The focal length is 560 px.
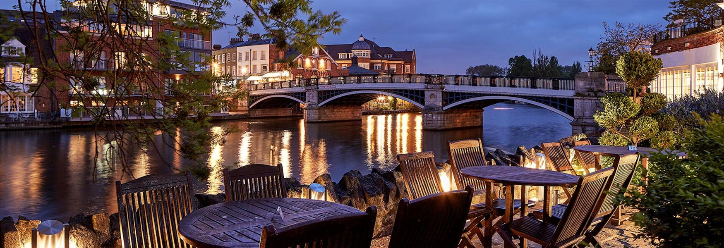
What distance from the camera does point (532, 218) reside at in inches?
189

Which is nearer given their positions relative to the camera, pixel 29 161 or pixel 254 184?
pixel 254 184

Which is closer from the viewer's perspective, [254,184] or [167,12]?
[254,184]

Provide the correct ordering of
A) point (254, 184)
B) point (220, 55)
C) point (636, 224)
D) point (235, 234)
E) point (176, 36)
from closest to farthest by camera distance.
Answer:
1. point (636, 224)
2. point (235, 234)
3. point (254, 184)
4. point (176, 36)
5. point (220, 55)

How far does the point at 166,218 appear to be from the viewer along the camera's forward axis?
12.9 ft

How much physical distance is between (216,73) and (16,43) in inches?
1380

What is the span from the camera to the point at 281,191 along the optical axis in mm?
4660

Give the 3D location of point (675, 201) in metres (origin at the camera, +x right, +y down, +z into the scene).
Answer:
(1.25, 0.31, 2.21)

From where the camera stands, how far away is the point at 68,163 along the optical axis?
67.9 feet

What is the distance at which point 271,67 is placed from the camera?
60.8m

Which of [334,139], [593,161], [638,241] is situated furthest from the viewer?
[334,139]

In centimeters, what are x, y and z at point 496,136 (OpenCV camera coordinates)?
(804, 73, 3319)

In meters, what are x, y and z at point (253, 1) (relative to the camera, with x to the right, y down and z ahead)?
(-0.90, -1.01, 4.59)

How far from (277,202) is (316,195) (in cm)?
139

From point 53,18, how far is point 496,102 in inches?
1317

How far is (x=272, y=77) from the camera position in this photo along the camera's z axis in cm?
5894

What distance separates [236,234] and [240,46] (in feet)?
209

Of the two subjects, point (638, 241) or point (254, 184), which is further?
point (638, 241)

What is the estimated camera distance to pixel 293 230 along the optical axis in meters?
2.25

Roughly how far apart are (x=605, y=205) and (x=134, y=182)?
382cm

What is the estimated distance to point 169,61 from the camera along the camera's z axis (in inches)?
268

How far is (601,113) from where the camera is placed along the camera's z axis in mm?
12883

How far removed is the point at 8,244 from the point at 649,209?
4372mm
